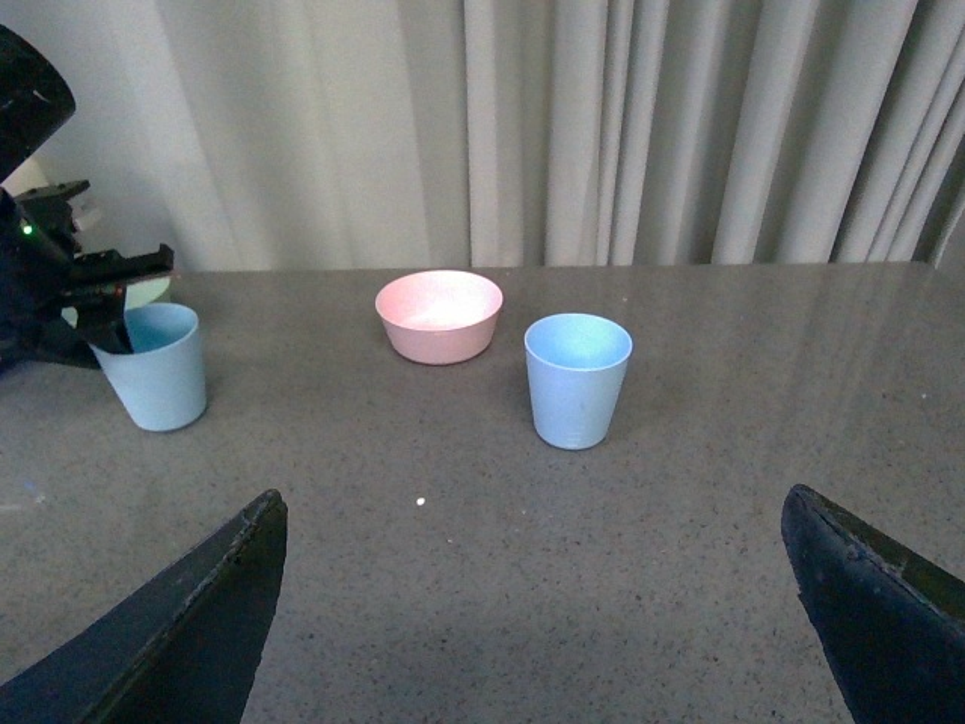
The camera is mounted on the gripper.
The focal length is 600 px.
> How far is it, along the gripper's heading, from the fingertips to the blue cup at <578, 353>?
34.4 centimetres
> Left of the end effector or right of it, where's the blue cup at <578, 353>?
right
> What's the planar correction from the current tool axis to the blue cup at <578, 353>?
6.6 centimetres to the right, 15.9 centimetres down
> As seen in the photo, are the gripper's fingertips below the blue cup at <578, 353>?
yes
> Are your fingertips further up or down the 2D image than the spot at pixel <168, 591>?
up
